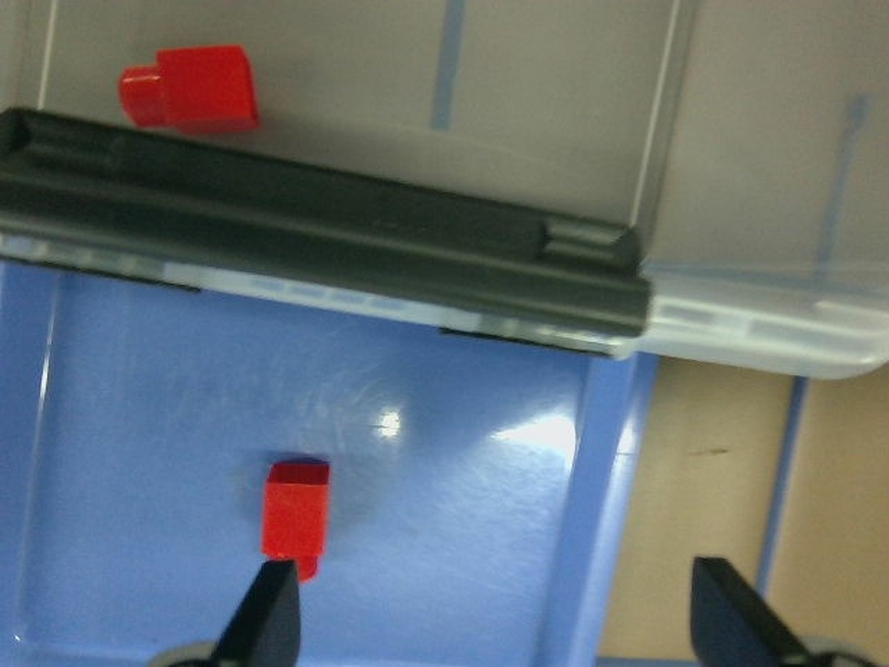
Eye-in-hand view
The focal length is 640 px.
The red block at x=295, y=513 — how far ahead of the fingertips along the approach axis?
0.158 metres
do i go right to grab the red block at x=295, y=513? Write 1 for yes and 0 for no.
0
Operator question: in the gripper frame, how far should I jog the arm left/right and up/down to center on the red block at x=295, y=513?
left 0.089 metres / down 0.048 metres
